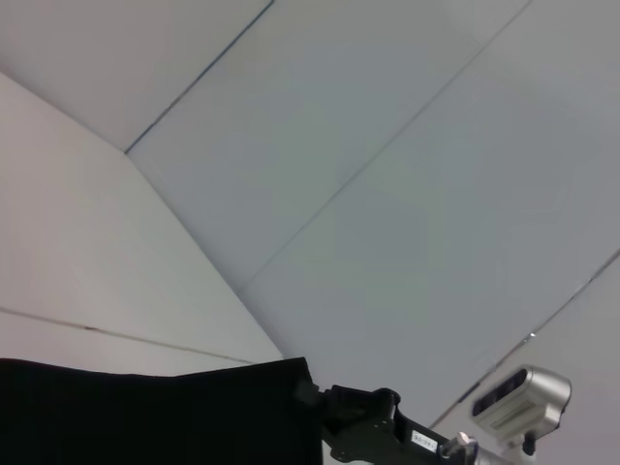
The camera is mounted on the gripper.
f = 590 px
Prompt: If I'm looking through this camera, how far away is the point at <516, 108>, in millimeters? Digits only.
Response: 902

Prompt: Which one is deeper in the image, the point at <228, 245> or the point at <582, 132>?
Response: point at <228, 245>

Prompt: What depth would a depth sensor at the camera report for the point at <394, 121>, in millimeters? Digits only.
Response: 966

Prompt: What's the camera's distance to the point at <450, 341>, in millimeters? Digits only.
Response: 858

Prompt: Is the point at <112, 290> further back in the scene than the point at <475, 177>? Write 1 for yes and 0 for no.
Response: 0

